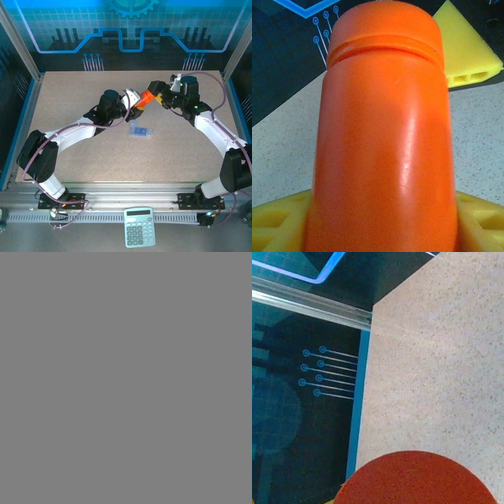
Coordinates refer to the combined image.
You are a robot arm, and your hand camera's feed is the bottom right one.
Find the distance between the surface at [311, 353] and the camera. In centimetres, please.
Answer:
83.2
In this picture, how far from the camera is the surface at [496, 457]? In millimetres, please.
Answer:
386
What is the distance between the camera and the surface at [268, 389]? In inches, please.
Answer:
30.3
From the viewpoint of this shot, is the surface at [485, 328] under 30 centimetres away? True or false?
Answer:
false
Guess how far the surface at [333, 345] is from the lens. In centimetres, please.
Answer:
86.2
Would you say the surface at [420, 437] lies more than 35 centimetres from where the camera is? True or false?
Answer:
true
